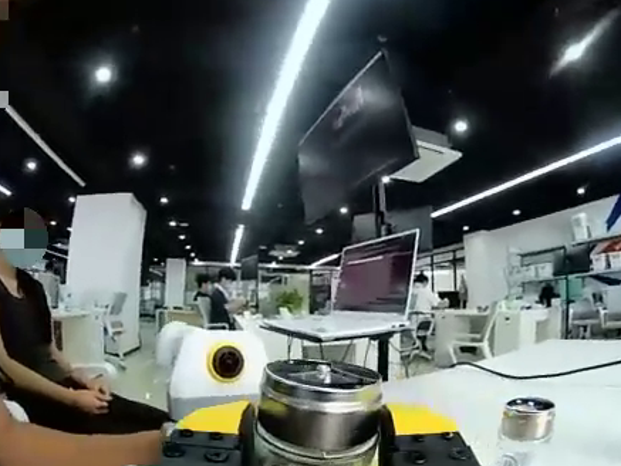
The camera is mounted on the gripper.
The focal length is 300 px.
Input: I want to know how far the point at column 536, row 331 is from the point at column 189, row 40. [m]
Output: 4.75 m
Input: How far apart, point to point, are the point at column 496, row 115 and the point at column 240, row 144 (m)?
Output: 3.17 m
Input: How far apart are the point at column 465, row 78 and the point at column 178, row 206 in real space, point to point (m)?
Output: 5.16 m
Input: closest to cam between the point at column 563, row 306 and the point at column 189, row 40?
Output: the point at column 189, row 40
